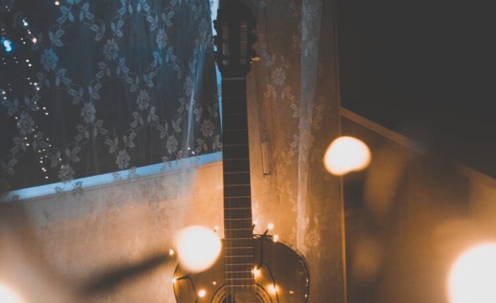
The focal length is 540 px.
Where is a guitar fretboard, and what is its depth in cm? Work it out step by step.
Position in the image: (236, 186)
Edges: (232, 79), (240, 288)
Apparent size = sqrt((240 - 232)**2 + (288 - 79)**2) = 209 px
True size ~ 43.0 cm
Depth = focal length * true size / apparent size = 540 * 43.0 / 209 = 111.1 cm
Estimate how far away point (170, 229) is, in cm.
130.9
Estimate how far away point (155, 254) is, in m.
1.309
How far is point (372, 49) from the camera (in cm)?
130.4
